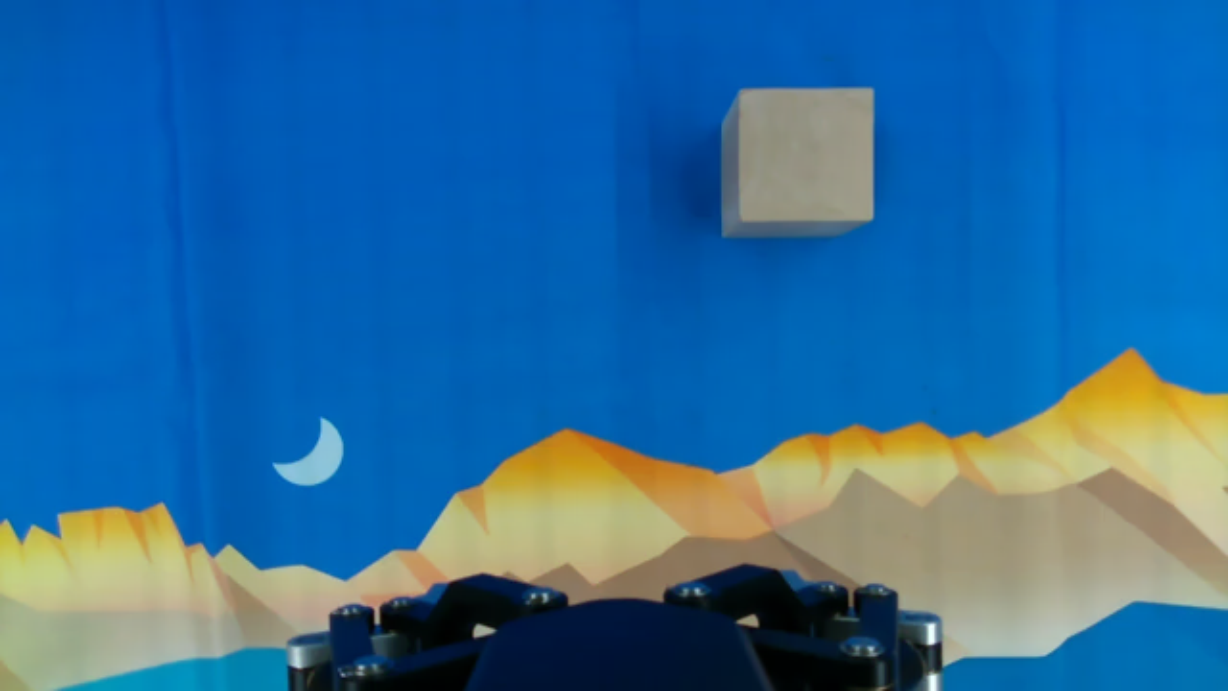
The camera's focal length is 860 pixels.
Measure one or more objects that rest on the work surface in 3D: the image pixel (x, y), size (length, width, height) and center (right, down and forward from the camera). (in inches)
- beige wooden cube: [797, 162]; [2.5, 2.5, 2.3]; [3.3, -3.3, 16.5] in

